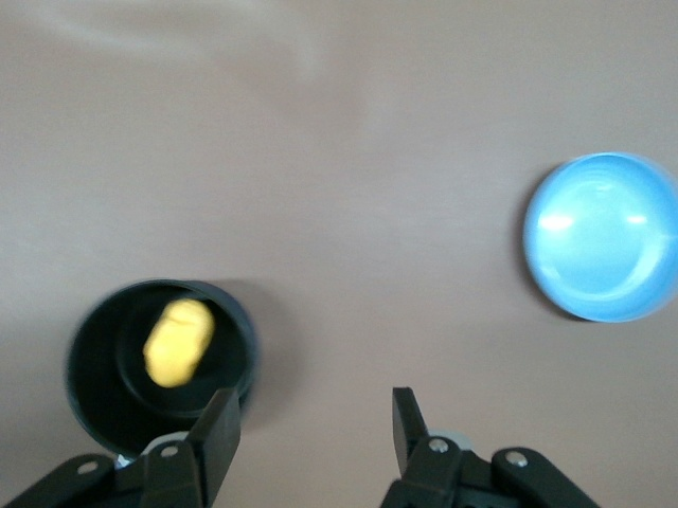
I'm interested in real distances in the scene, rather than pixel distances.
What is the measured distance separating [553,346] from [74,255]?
56.3cm

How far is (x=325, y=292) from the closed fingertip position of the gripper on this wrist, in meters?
0.31

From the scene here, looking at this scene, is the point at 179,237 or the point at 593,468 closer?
the point at 179,237

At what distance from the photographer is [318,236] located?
0.47m

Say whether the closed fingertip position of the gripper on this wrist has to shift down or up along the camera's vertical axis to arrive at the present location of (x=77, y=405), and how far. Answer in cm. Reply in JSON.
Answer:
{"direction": "down", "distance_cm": 7.7}

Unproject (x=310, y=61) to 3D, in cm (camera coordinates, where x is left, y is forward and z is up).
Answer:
(3.5, 47.1, 22.4)

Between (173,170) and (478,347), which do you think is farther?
(478,347)

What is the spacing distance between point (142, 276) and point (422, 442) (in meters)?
0.42

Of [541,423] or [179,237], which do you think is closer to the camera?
[179,237]

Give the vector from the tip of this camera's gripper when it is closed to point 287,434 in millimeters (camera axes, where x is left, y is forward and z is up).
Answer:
(51, 302, -145)

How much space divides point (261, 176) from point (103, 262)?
0.652 ft

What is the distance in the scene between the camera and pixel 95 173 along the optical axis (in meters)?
0.45

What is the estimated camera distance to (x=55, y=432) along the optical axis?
446 millimetres

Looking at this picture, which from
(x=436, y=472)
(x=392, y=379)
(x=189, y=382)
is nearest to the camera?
(x=436, y=472)

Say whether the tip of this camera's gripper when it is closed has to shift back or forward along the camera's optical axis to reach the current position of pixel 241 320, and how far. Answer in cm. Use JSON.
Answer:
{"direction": "forward", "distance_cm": 23.9}

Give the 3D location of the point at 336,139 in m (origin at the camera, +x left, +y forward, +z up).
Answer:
(0.006, 0.472, 0.134)

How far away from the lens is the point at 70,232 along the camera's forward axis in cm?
44.7

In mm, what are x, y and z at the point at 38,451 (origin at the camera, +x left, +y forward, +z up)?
(331, 444, -214)

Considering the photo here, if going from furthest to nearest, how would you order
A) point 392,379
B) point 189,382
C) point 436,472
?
point 392,379 → point 189,382 → point 436,472

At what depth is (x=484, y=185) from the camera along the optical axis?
48.7cm

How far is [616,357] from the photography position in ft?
1.64

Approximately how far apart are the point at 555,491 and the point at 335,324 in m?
0.39

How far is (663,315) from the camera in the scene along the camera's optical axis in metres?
0.51

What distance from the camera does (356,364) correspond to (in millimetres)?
474

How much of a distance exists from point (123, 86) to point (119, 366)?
0.31 metres

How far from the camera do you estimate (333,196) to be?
472 mm

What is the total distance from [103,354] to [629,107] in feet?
2.20
